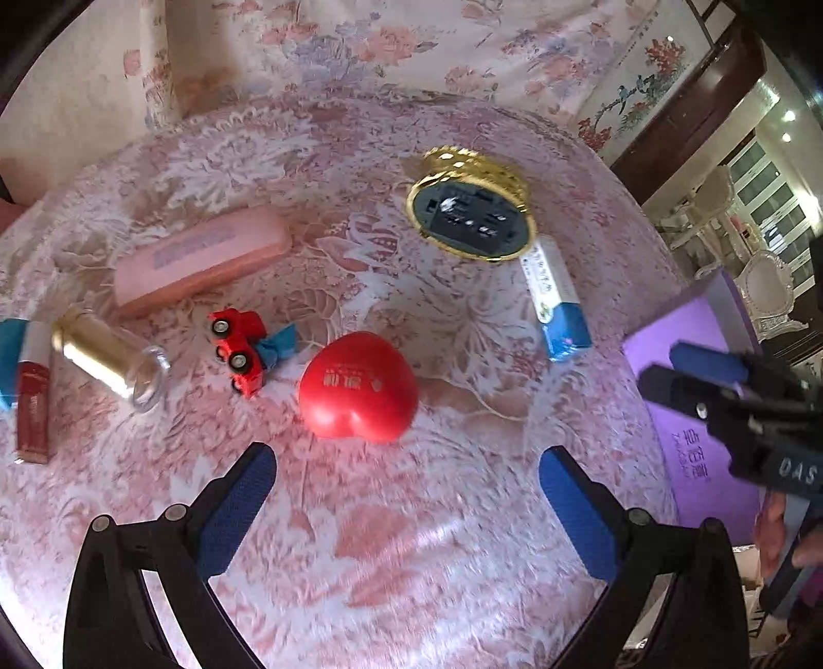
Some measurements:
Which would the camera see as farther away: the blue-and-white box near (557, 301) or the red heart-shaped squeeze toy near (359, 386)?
The blue-and-white box.

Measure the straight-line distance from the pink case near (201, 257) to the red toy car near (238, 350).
Approx. 8.1 centimetres.

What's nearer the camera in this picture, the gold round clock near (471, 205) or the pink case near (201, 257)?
The pink case.

